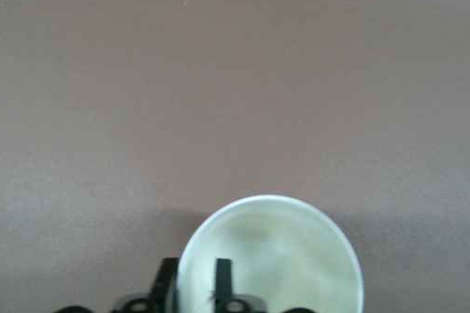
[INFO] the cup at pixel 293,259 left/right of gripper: Right
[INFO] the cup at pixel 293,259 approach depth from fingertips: 4cm
